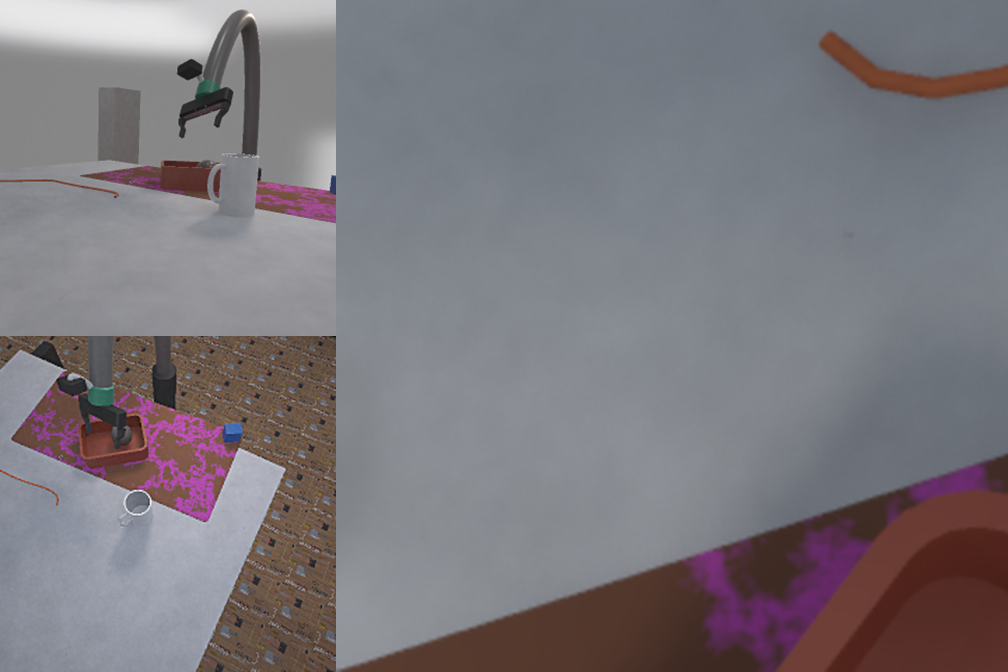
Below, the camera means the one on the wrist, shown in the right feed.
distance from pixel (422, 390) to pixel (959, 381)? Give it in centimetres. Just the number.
14.8
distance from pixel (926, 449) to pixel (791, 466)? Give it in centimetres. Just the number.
3.4
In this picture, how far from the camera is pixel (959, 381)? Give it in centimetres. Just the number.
28.9
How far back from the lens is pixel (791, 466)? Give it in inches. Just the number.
11.4
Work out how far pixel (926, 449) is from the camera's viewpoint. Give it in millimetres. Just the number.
284
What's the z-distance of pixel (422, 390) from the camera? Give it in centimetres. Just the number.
31.7
